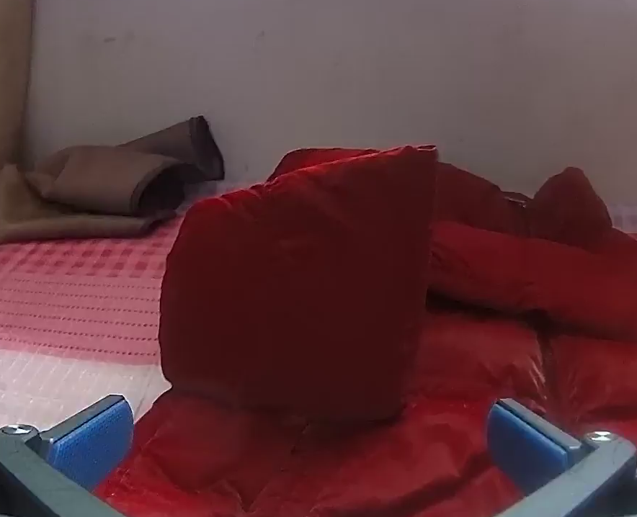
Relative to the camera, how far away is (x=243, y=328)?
0.315 meters

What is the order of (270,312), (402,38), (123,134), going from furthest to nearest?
1. (123,134)
2. (402,38)
3. (270,312)

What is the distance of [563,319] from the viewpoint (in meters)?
0.370

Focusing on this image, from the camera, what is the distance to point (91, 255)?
1.841ft

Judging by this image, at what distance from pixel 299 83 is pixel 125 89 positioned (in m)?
0.263

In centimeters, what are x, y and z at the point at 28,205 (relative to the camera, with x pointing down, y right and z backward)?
(-7.6, -40.1, -66.3)

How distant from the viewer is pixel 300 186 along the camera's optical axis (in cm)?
30.5

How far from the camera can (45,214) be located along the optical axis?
65.0cm

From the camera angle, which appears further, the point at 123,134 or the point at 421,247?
the point at 123,134

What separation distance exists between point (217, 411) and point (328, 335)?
0.087m

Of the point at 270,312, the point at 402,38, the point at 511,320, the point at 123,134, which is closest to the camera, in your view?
the point at 270,312

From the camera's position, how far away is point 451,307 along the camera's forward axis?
395mm

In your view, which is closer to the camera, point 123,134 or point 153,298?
point 153,298

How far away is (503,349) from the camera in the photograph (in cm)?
34.4

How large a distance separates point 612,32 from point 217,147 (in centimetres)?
55.2

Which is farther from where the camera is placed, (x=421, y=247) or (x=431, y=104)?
(x=431, y=104)

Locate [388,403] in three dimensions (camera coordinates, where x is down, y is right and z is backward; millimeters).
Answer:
(83, 40, -297)

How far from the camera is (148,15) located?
2.205 feet

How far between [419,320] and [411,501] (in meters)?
0.099

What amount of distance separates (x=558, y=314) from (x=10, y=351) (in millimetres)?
448

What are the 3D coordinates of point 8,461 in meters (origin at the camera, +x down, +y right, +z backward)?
(0.035, -0.054, -0.077)

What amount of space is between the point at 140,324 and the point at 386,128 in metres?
0.402

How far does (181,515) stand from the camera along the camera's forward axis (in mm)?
238
